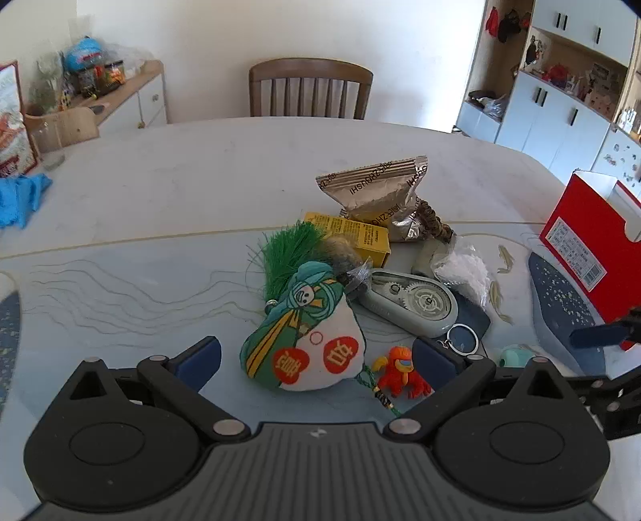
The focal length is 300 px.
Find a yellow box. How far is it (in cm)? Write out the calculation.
Location: (357, 234)
Edges: (304, 216), (390, 252)
Span in the image = sqrt((390 - 304)^2 + (252 - 216)^2) = 93 px
True span: about 7.7 cm
Depth = focal length * true span / span in the image = 300 * 7.7 / 93 = 24.8 cm
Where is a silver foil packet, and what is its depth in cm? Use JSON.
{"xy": [380, 192], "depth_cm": 23.6}
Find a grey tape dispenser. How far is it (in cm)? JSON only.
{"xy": [416, 304], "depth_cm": 21.7}
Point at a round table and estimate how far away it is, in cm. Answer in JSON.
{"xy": [160, 192], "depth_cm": 30.8}
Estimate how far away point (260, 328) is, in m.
0.173
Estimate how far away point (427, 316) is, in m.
0.210
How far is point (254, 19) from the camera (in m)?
0.771
